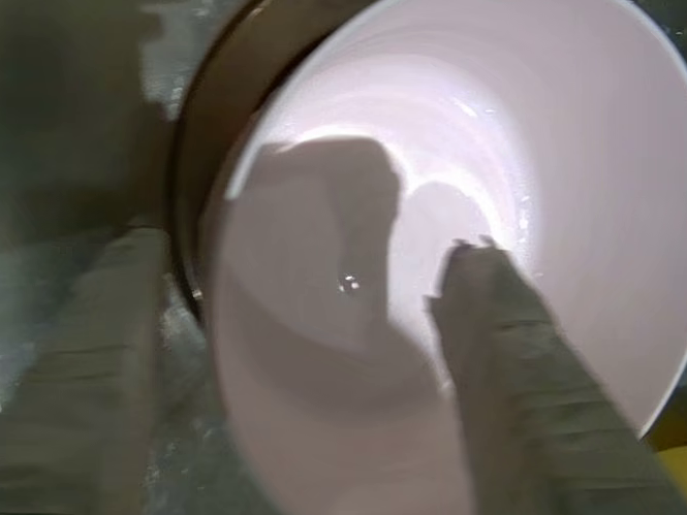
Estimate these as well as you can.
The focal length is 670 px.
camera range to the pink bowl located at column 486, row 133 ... 19.1 cm.
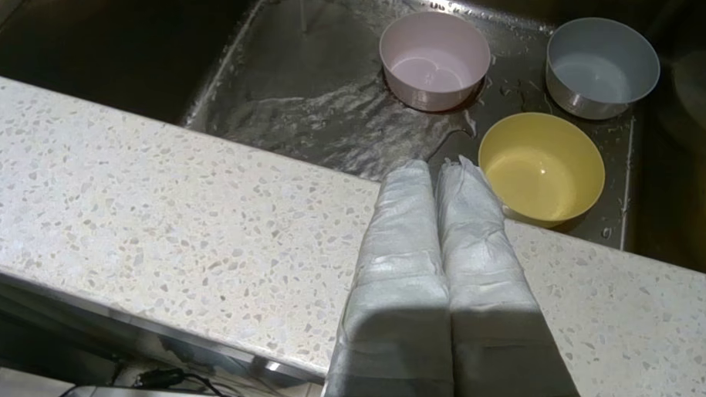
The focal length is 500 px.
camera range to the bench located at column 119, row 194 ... 24.1 cm.
